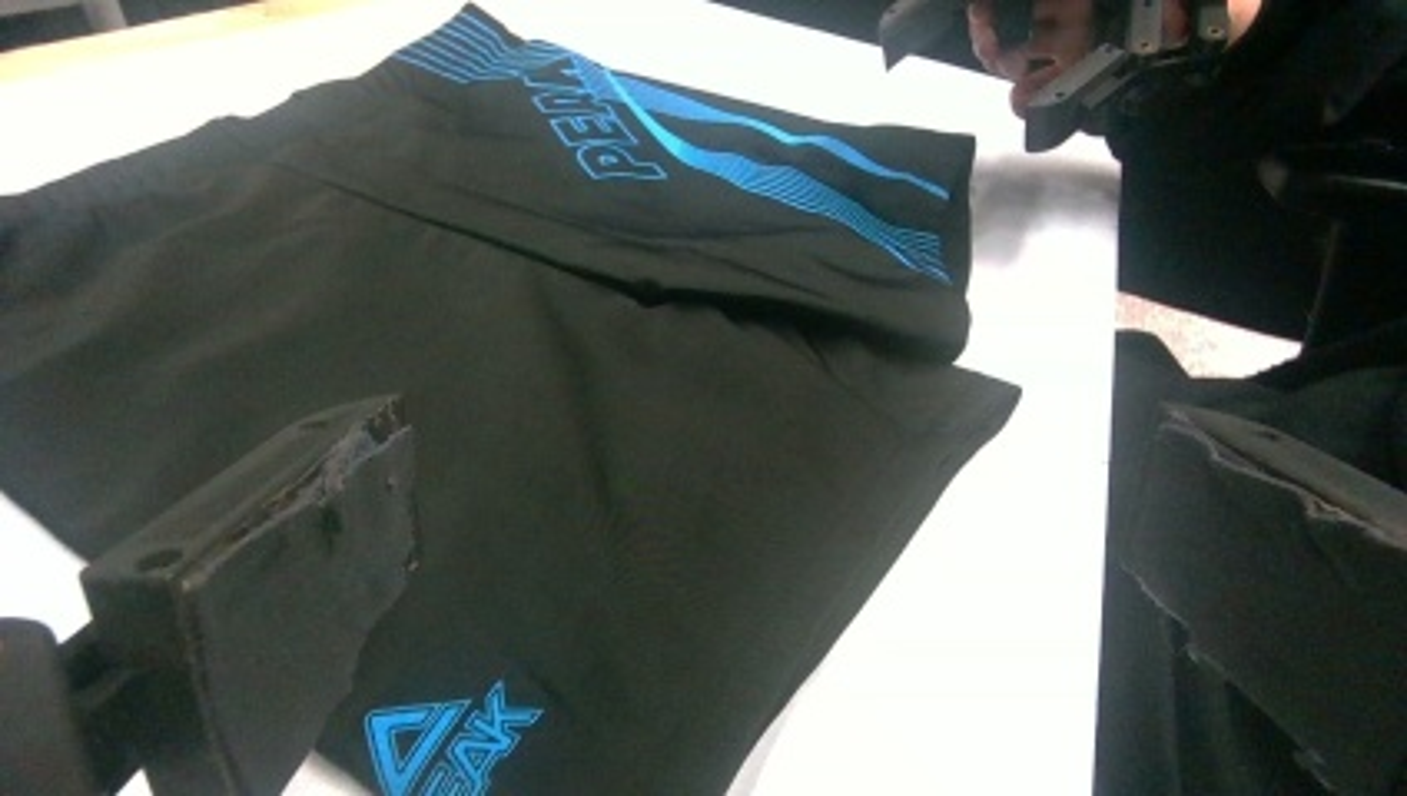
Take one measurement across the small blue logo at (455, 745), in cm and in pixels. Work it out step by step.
True span ≈ 2.7 cm
Edge pixels: (377, 764), (519, 731)
Span in pixels = sqrt((519 - 377)^2 + (764 - 731)^2) = 146 px
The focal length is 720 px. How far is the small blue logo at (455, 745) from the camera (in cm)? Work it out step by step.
Depth = focal length * true span / span in pixels = 720 * 2.7 / 146 = 13.3 cm
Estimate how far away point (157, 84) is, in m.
0.358
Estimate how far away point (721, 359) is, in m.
0.242
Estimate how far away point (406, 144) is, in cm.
32.5
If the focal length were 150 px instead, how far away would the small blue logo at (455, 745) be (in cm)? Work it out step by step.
Depth = focal length * true span / span in pixels = 150 * 2.7 / 146 = 2.8 cm
